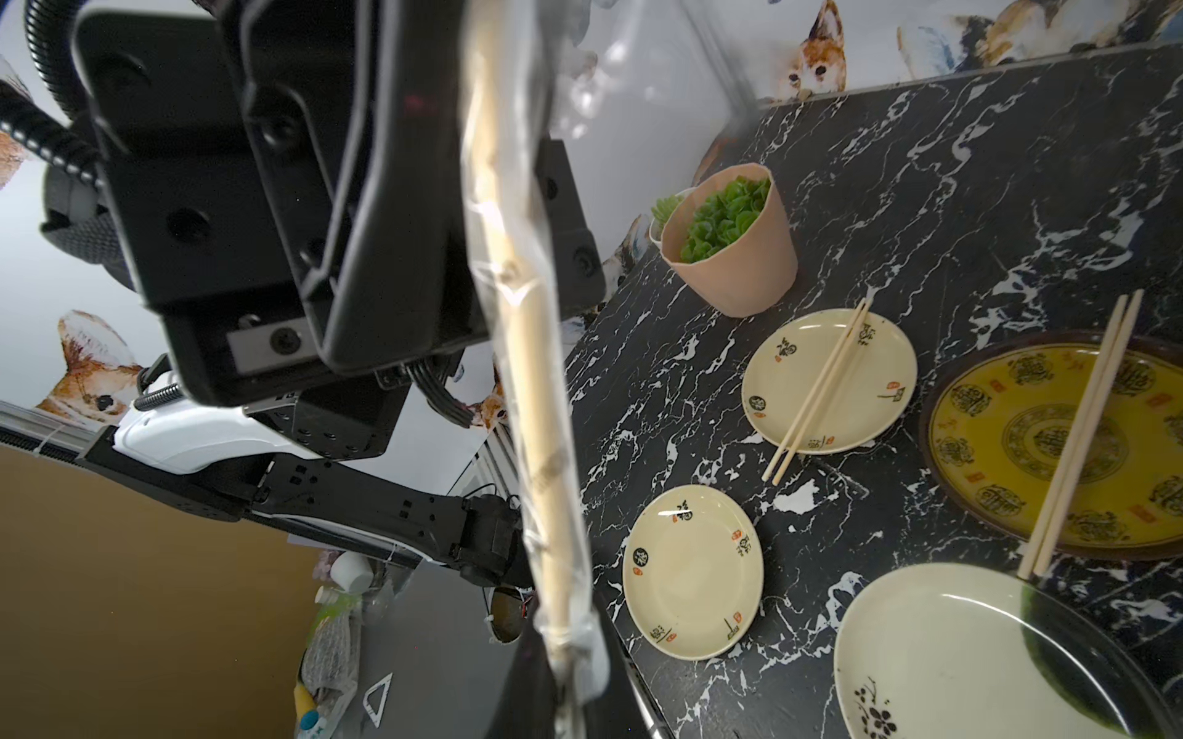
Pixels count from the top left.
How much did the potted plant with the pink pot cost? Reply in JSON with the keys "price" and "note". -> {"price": null, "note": "The photo doesn't show what the plant or its pot cost."}
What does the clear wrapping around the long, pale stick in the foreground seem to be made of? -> It seems to be made of thin, transparent plastic.
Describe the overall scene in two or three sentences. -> A robot's wrist camera looks over a dark tabletop set with several plates, some with pairs of chopsticks resting on them, and potted greenery near the back. Black robotic parts and a blurry, plastic-wrapped stick fill much of the left and middle of the view. The pale wall behind is decorated with pictures of animals.
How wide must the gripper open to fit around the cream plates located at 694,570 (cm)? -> 14.7
